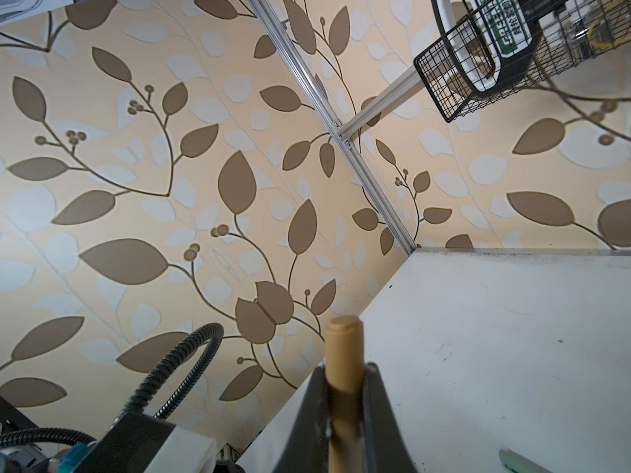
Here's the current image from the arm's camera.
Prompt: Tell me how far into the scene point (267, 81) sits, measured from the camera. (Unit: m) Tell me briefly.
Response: Around 0.757 meters.

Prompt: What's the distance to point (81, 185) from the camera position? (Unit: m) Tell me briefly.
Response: Roughly 0.617 meters from the viewpoint.

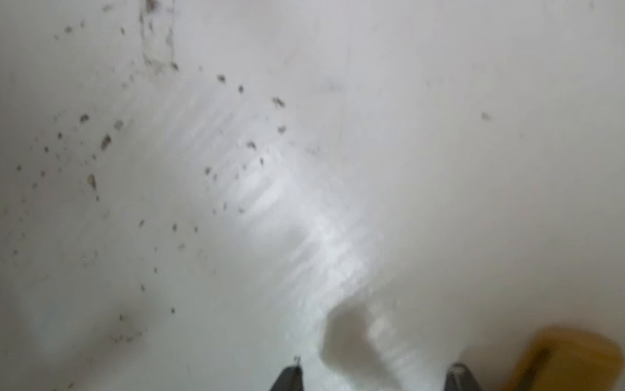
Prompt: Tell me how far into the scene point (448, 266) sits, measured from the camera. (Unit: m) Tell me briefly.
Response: Around 0.091 meters.

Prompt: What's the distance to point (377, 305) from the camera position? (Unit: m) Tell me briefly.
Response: Roughly 0.101 meters from the viewpoint.

